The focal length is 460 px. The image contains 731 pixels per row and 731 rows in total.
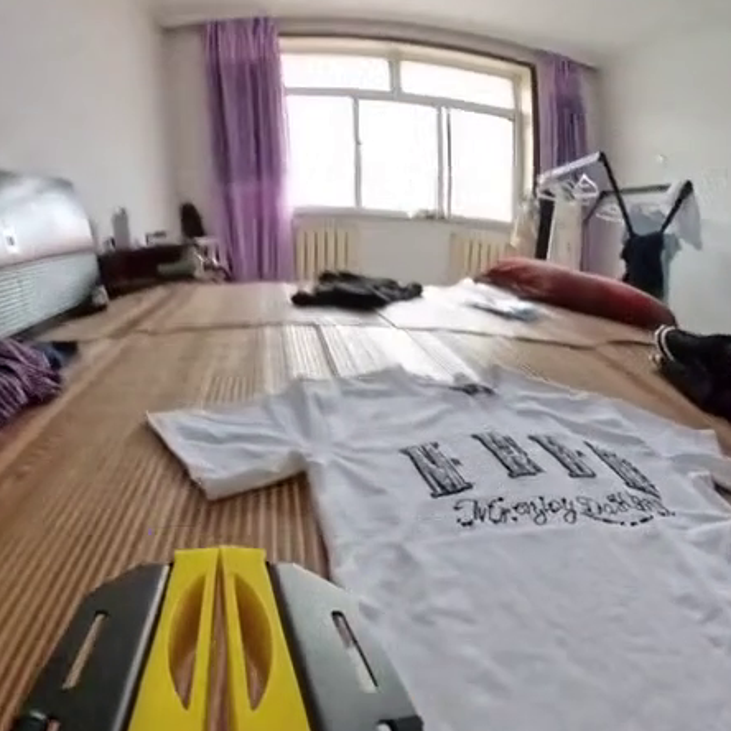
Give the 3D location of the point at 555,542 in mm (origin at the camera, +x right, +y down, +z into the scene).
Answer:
(233, 183, 519)

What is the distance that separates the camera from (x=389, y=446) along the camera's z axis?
0.713 meters

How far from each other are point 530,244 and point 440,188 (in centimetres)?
141.7

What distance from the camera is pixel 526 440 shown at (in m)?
0.793

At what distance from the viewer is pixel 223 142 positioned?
4.872m

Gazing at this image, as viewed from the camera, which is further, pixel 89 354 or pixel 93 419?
pixel 89 354

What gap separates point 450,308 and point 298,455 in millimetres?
1521

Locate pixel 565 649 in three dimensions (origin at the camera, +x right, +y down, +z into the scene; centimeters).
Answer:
(19.7, 22.6, 35.9)

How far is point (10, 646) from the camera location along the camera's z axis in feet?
0.861

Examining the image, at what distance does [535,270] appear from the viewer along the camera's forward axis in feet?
7.861

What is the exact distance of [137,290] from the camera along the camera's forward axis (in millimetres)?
2714

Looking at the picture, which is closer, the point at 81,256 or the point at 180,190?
the point at 81,256

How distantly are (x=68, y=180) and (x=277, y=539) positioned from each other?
2.883 meters

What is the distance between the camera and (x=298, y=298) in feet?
6.185

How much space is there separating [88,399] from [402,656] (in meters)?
0.822

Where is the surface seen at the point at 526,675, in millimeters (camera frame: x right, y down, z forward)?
(151, 232, 327)

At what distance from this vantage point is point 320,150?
18.083 ft

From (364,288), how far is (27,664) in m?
1.915

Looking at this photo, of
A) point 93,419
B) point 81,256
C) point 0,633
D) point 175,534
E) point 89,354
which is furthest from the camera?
point 81,256

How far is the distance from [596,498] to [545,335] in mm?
1132

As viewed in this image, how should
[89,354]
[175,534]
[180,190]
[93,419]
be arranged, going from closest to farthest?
[175,534] → [93,419] → [89,354] → [180,190]

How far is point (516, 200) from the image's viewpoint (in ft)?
19.952

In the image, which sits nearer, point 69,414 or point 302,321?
point 69,414
